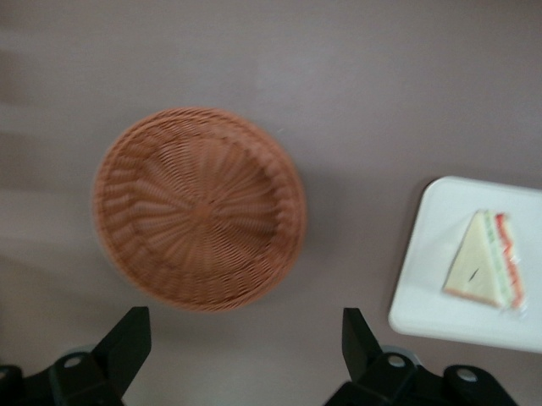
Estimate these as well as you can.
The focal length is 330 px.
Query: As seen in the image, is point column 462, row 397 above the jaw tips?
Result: No.
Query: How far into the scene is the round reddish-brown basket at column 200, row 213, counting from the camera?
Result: About 50 centimeters.
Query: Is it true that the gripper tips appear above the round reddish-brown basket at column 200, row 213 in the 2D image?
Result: No.
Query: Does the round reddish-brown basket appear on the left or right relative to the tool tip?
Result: Left, as far as I can tell.
